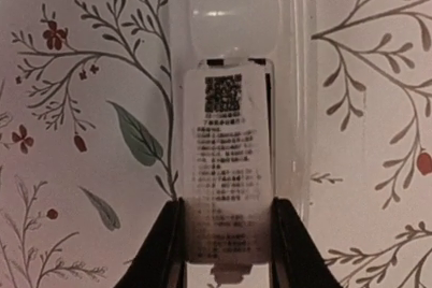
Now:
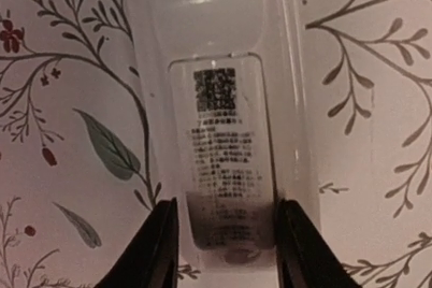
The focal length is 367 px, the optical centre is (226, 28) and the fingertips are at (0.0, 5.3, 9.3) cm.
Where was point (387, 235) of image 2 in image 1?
[376, 226]
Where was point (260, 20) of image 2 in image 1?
[276, 32]
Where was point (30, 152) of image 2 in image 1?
[62, 139]
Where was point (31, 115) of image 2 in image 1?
[67, 106]
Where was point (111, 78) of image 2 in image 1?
[143, 75]
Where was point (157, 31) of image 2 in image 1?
[191, 34]
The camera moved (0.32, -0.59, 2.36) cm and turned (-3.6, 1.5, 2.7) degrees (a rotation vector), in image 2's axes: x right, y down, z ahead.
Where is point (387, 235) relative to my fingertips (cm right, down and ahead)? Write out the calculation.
In image 1: (376, 226)
Lens distortion: too large to triangulate
Estimated depth ≈ 11.4 cm
Right of the camera ≈ 6.0 cm
Down from the camera ≈ 7.8 cm
From the fingertips = (right, down, depth) - fingertips = (6.0, 7.8, 11.4) - (0.0, 5.3, 9.3) = (6.0, 2.5, 2.1) cm
Would the fingertips close on that exact spot? no
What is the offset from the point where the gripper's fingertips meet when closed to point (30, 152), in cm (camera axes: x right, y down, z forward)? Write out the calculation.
In image 1: (62, 139)
Lens distortion: too large to triangulate
Estimated depth ≈ 13.1 cm
Right of the camera ≈ -8.1 cm
Down from the camera ≈ 5.1 cm
From the fingertips = (right, down, depth) - fingertips = (-8.1, 5.1, 13.1) - (0.0, 5.3, 9.3) = (-8.1, -0.2, 3.8) cm
Would the fingertips close on that exact spot? no
